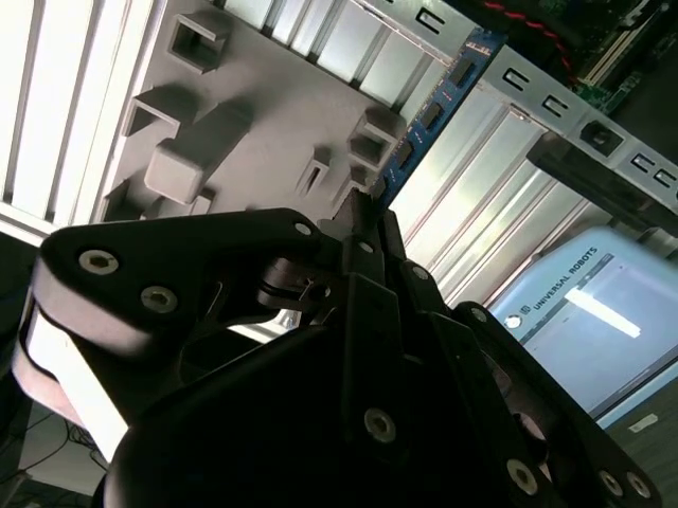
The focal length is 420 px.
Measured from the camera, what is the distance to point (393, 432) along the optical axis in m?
0.07

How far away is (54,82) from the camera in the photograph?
0.34 meters

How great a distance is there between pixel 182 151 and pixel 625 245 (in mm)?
373

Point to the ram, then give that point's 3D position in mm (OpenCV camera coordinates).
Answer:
(432, 115), at (33, -47, 147)

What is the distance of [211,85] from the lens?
33.6 centimetres

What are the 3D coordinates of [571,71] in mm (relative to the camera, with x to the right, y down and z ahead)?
(109, -84, 195)

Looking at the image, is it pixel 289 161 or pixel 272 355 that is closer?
pixel 272 355

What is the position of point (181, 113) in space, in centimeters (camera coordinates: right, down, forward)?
(-12.2, -10.7, 32.7)

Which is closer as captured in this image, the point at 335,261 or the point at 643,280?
the point at 335,261

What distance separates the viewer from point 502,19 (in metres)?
0.17

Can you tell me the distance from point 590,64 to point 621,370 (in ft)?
1.12

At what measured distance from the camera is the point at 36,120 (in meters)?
0.36

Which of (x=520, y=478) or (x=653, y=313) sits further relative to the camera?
(x=653, y=313)

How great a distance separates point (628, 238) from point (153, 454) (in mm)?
428

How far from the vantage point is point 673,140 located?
1.019 feet

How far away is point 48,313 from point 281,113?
0.30m

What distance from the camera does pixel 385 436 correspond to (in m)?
0.07

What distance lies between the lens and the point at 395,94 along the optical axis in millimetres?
340
